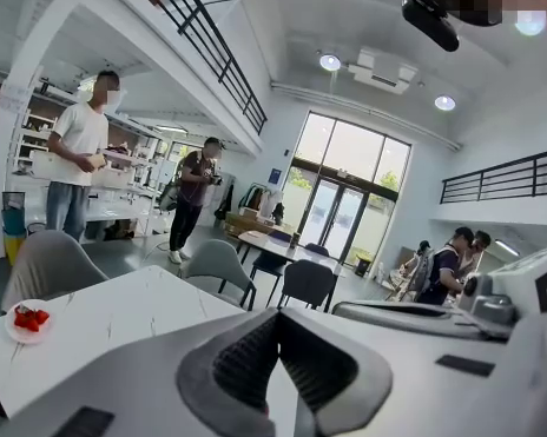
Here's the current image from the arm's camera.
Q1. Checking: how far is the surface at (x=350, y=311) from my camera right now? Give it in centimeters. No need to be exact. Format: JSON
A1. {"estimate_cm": 12}

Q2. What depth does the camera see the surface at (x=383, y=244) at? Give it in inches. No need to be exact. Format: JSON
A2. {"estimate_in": 181}

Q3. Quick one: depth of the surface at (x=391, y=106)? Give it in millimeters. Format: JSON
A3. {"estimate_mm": 4119}

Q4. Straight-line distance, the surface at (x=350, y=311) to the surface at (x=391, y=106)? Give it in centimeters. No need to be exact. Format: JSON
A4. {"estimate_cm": 621}

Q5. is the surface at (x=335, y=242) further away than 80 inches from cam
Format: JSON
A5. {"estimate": true}

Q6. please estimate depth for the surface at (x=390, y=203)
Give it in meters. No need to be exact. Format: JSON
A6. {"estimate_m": 4.72}

